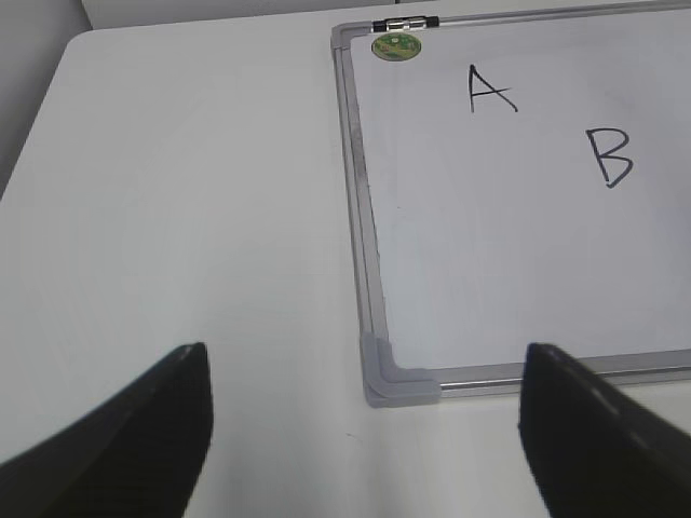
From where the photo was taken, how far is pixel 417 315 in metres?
0.38

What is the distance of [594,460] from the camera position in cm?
8.7

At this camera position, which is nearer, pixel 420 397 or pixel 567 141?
pixel 420 397

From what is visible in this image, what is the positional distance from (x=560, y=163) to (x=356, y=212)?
187mm

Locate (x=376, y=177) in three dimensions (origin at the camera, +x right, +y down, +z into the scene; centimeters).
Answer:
(2.7, -5.7, 47.2)

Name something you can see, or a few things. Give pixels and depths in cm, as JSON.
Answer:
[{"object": "white desk", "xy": [194, 217], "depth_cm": 45.4}]

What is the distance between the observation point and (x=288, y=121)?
527 millimetres

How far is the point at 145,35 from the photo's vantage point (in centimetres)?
63.6

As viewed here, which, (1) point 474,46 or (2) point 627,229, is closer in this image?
(2) point 627,229

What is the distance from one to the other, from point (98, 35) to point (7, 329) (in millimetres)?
401

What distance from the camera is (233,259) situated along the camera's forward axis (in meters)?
0.42

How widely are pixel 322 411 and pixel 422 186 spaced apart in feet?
0.70

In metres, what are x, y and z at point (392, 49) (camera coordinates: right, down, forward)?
(0.052, -0.213, 0.591)

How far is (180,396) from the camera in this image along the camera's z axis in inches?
4.01

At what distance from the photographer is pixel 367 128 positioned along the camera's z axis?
51.2cm

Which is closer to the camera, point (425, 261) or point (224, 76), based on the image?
point (425, 261)

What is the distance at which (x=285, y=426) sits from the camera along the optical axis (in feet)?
1.11

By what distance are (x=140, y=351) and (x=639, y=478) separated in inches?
14.10
